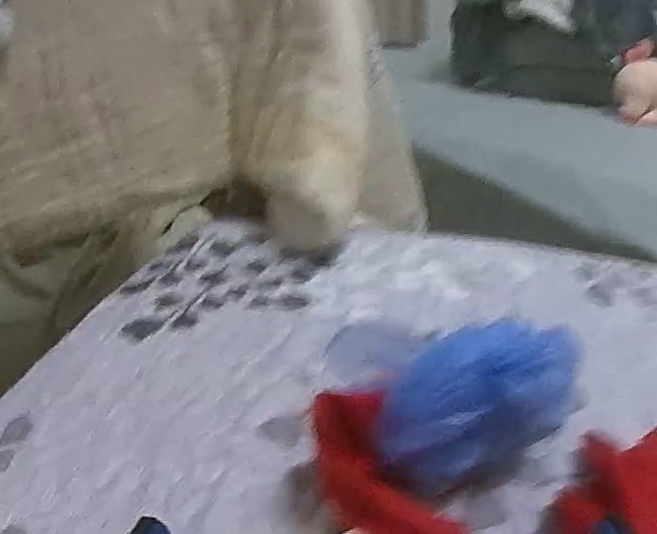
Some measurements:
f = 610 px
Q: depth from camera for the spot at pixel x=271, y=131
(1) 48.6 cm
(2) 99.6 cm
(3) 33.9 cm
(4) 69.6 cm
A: (1)
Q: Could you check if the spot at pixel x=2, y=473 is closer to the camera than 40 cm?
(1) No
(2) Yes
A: (2)
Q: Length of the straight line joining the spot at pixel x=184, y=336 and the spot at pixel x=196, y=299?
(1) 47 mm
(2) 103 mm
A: (1)
